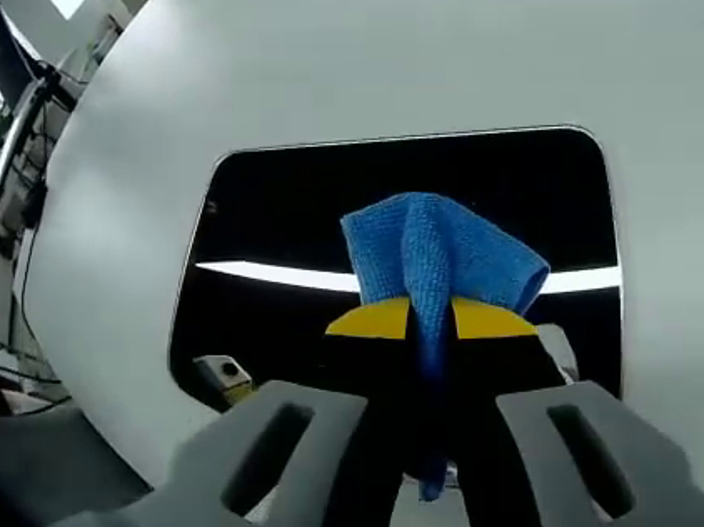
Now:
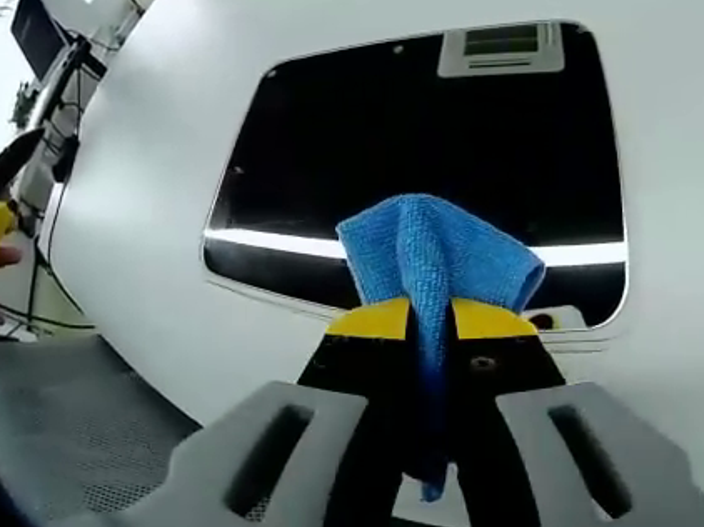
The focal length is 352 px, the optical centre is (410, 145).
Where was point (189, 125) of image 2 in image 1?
[152, 202]
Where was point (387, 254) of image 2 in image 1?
moved
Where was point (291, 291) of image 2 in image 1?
hidden
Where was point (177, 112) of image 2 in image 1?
[140, 182]
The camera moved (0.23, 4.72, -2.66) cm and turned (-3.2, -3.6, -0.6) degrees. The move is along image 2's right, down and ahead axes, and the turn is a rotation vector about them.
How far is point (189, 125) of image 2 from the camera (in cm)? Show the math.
In image 1: (152, 202)
Lens distortion: too large to triangulate
Depth by eye ≈ 26.4 cm
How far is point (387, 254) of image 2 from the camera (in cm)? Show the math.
In image 1: it moved, so can't triangulate
Depth by eye ≈ 12.1 cm
